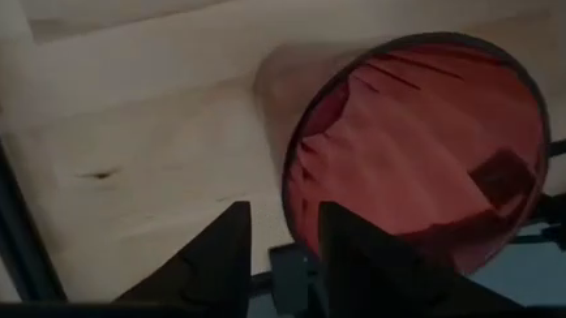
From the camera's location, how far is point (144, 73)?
0.835 ft

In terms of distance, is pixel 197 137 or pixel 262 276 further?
pixel 262 276

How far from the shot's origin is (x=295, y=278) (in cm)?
32.1

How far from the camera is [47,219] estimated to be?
0.274 m

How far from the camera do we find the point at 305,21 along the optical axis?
0.870 feet

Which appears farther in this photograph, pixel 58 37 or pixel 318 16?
pixel 318 16

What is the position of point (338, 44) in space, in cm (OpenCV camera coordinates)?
(3.5, -7.4, 27.5)

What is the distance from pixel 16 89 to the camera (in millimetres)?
241

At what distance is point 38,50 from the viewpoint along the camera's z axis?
0.776 feet

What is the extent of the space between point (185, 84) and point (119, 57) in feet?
0.141

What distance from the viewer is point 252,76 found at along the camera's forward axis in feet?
0.885

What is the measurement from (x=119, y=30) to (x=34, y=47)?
5.1 cm

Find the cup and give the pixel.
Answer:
[416, 147]

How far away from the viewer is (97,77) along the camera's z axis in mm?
249

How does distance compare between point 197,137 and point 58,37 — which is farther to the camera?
point 197,137

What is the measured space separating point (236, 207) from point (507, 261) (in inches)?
13.32

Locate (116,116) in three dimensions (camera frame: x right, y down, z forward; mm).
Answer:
(-106, -27, 260)

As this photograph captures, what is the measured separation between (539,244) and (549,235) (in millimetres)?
11
